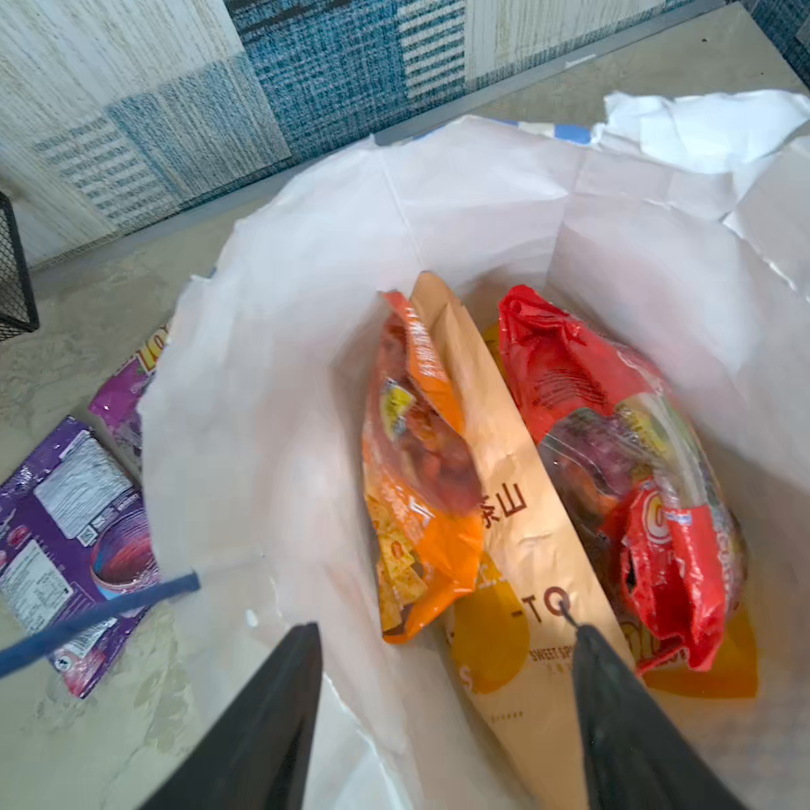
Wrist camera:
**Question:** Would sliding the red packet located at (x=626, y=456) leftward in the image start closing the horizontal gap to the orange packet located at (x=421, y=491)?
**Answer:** yes

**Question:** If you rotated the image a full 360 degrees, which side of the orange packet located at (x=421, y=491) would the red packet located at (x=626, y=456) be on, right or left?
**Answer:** right

